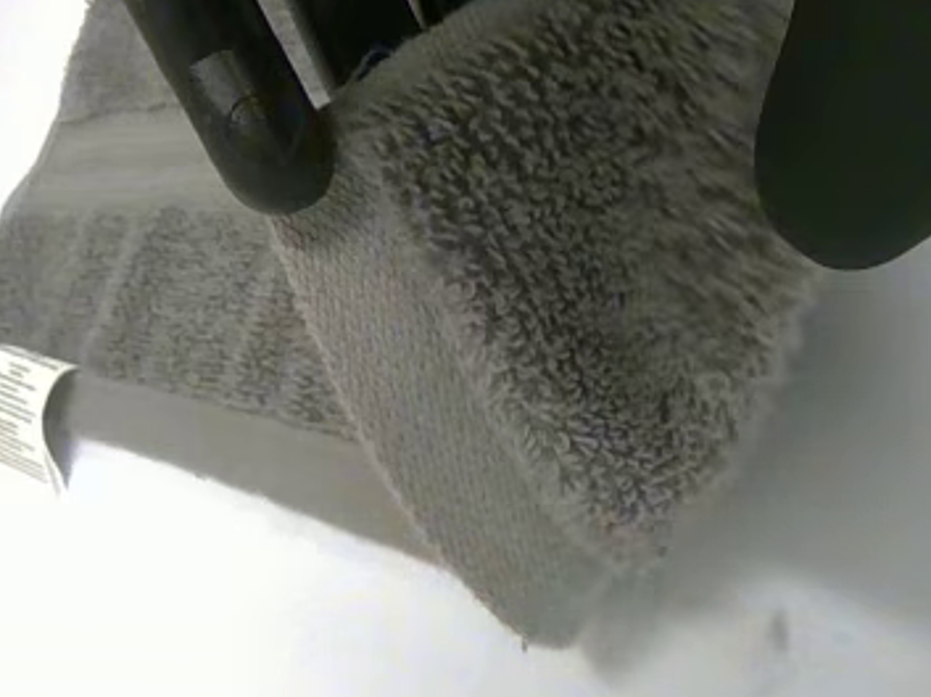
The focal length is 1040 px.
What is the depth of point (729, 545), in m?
0.176
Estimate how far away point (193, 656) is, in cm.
24.2
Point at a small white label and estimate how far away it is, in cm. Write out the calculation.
Pixel: (17, 381)
Edges: (14, 470), (24, 352)
Span in pixels = √((24 - 14)² + (470 - 352)²) = 118 px
True span ≈ 3.7 cm
Distance from the camera = focal length × true span / span in pixels = 1040 × 3.7 / 118 = 32.6 cm
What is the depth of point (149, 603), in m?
0.259
